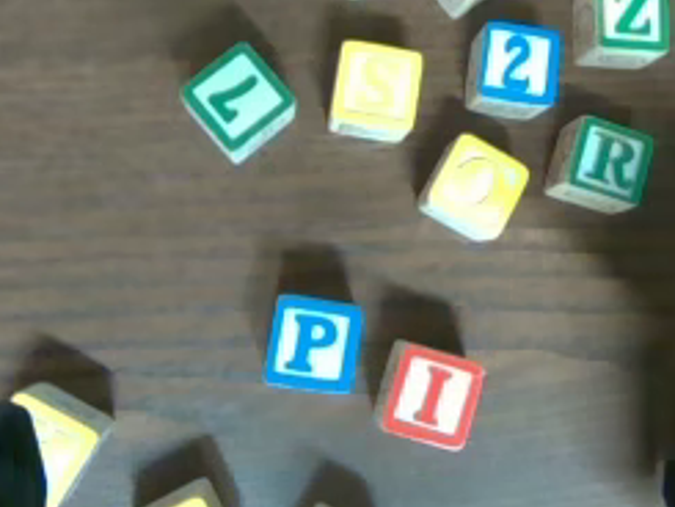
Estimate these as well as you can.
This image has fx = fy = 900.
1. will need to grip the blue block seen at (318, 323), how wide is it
Around 1.2 in.
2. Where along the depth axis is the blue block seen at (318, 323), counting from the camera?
Around 12.2 in.
